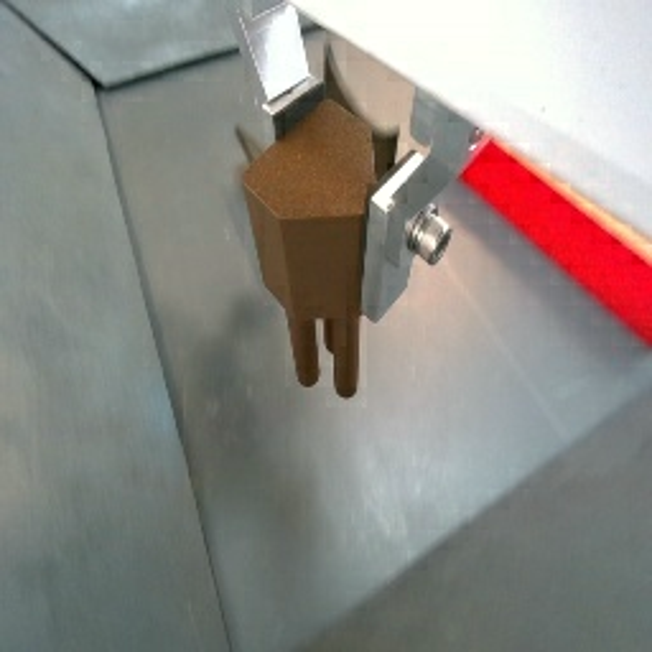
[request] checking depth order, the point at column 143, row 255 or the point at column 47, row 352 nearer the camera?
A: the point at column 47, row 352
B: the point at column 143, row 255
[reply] A: the point at column 47, row 352
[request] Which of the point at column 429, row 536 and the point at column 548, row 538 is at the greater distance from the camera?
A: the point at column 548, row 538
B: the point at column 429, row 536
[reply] B: the point at column 429, row 536
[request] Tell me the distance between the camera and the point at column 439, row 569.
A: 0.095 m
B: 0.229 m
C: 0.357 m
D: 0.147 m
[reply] B: 0.229 m
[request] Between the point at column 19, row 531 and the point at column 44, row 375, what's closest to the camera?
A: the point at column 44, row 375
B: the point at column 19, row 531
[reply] B: the point at column 19, row 531
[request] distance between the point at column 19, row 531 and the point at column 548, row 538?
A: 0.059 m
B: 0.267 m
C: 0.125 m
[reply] B: 0.267 m
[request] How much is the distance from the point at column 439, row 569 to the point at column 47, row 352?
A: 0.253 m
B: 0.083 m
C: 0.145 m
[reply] A: 0.253 m
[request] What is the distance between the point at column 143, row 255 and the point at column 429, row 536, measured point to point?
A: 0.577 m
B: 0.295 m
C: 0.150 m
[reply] B: 0.295 m
